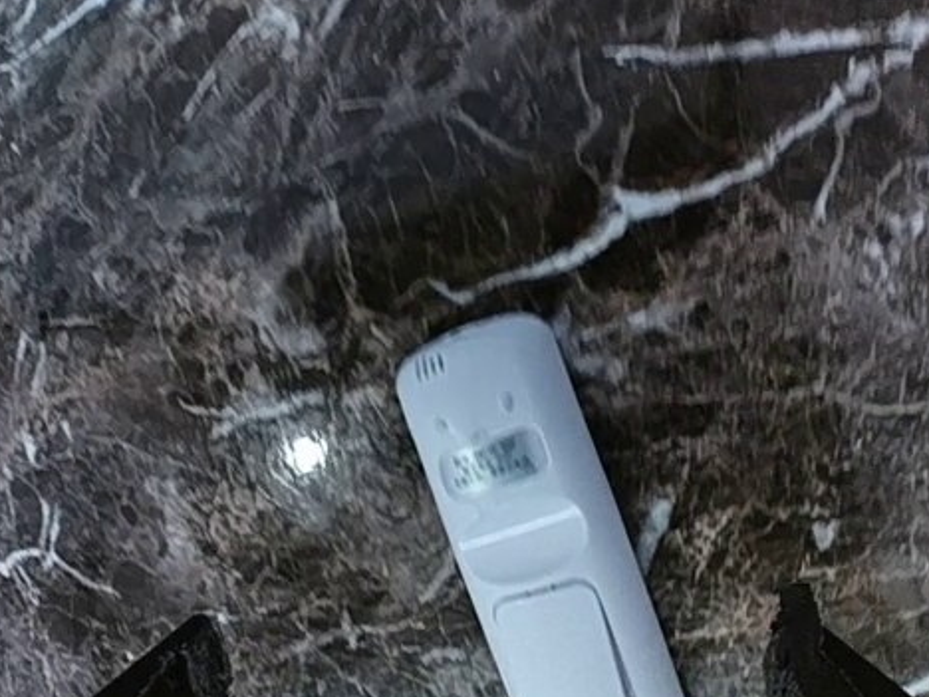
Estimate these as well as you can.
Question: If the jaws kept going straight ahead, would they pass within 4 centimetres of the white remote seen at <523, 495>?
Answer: yes

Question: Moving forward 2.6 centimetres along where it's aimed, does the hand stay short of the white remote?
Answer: yes

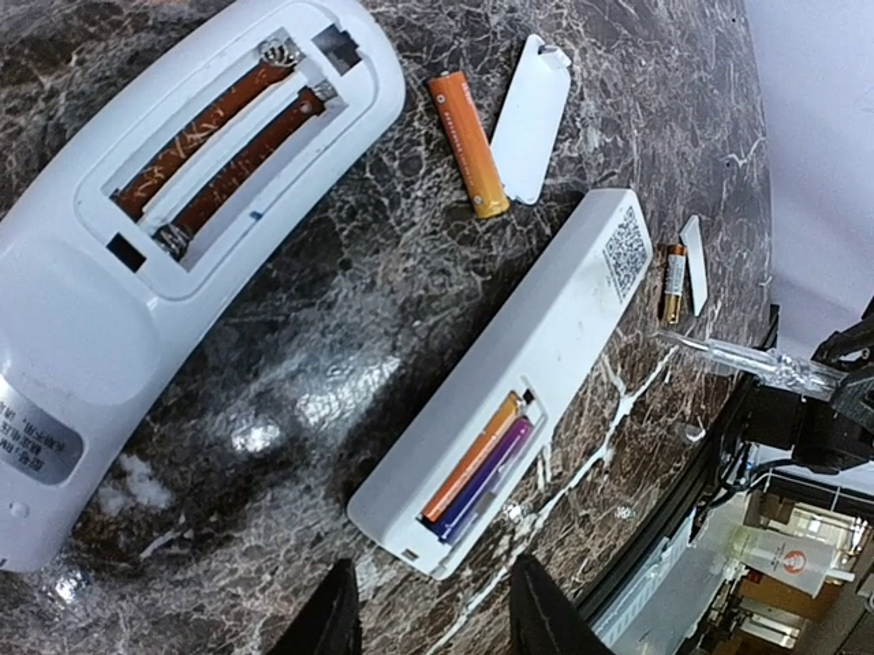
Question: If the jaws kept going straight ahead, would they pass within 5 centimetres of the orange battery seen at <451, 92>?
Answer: no

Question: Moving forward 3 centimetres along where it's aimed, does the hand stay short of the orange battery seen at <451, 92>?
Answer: yes

